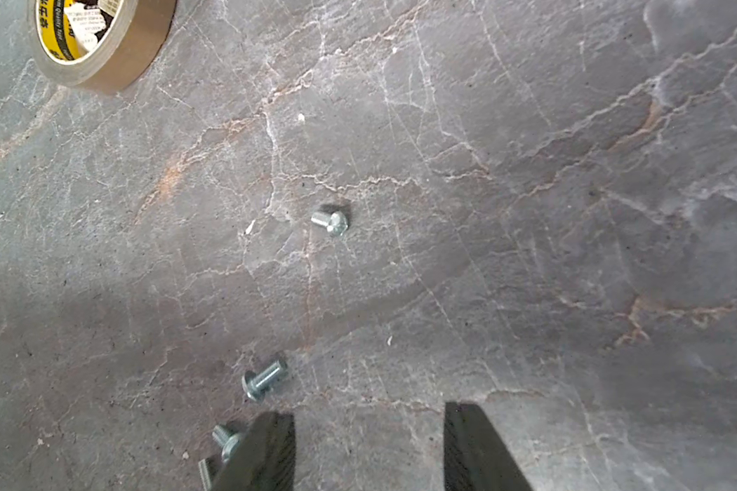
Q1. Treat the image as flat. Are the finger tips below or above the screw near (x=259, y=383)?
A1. The finger tips appear below the screw near (x=259, y=383) in the image.

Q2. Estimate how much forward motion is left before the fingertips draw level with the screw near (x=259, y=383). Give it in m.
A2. Something like 0.066 m.

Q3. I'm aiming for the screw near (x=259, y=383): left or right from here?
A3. From what I can see, left.

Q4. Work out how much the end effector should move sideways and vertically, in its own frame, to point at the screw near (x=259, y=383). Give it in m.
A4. You'd move 0.043 m left and 0.058 m down.

